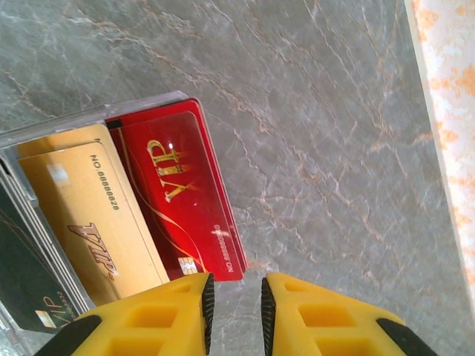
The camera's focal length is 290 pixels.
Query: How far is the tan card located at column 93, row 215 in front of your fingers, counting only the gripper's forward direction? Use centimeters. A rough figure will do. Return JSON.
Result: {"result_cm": 4}
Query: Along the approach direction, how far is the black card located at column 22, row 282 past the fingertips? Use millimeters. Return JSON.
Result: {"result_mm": 24}
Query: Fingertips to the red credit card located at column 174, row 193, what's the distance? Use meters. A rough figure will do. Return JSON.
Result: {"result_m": 0.05}
